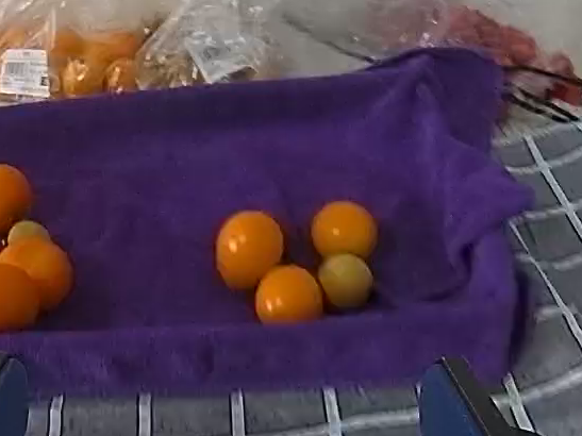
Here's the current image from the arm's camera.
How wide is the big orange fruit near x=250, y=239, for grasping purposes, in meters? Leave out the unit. 0.033
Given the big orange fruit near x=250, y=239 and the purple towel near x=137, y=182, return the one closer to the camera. big orange fruit
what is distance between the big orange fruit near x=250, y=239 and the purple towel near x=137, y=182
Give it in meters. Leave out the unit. 0.121
